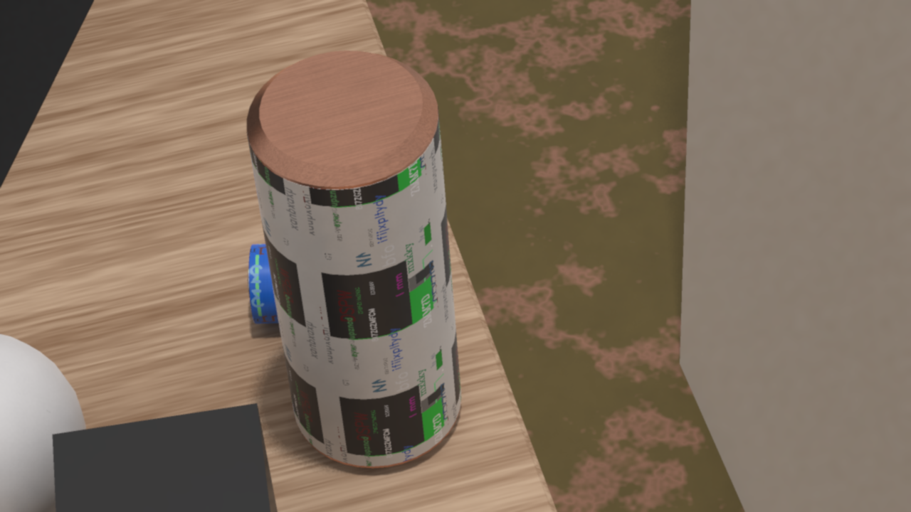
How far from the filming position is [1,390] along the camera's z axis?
0.667 m

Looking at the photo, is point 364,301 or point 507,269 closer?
point 364,301

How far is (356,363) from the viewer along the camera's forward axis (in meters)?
0.677

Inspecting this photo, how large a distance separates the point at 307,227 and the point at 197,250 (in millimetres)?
156

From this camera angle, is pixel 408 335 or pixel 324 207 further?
pixel 408 335

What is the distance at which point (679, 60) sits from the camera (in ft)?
6.805

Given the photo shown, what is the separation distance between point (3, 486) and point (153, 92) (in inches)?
8.44

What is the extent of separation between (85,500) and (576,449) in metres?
1.172

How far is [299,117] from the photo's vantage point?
63.4 centimetres

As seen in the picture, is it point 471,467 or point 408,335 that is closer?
point 408,335

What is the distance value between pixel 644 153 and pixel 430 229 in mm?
1360

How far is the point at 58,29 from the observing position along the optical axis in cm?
86.2

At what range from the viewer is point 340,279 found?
25.58 inches

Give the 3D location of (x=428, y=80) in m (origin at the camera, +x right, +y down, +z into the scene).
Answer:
(-0.024, -0.157, 2.073)

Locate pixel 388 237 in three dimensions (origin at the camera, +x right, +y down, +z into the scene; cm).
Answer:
(-1.9, -0.5, 64.0)

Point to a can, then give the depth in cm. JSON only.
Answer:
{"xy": [359, 254], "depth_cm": 64.2}

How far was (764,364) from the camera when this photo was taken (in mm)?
1591

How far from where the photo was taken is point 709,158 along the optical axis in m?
1.604
